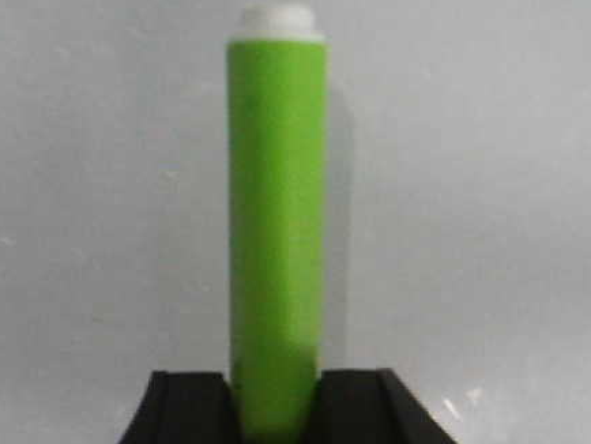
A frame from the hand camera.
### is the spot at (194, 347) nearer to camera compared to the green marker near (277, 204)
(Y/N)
N

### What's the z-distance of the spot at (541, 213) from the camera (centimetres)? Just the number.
12.7

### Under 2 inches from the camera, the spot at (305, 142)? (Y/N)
N

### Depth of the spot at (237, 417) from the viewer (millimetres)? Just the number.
103

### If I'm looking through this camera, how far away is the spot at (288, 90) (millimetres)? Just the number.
87

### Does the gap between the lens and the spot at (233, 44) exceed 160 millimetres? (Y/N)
N

